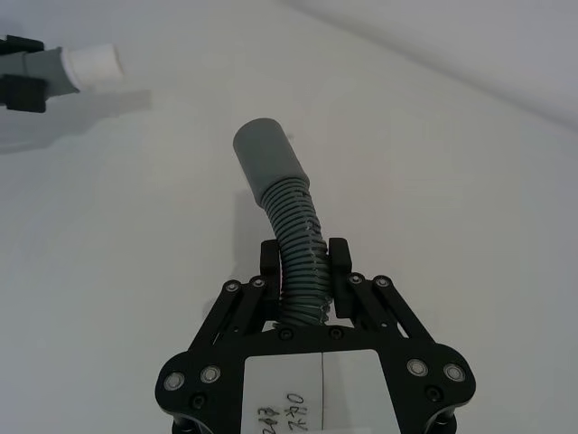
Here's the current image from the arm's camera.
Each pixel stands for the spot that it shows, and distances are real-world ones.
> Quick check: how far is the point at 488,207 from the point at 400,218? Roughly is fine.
Around 5 cm.
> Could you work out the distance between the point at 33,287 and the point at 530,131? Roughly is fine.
Around 31 cm.
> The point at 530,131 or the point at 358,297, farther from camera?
The point at 530,131.
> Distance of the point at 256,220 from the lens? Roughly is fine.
Around 20 cm.
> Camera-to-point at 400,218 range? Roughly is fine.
Around 20 cm.
